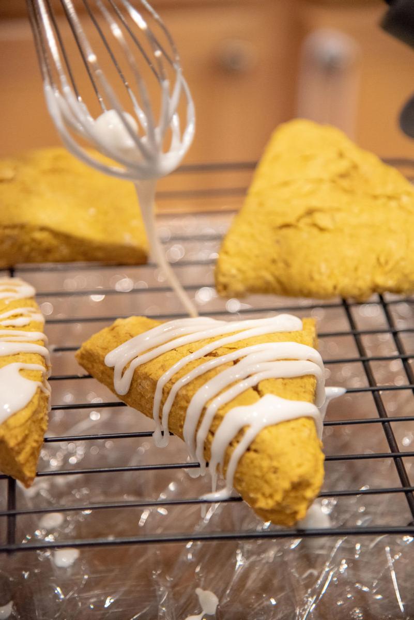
From this vantage point, how far off is the pumpkin scone located at column 227, row 400? Report lengths in mm.
319
What's the straight distance from the pumpkin scone located at column 227, row 400 over to the triangular scone located at column 271, row 450? Report lengths in mm.
24
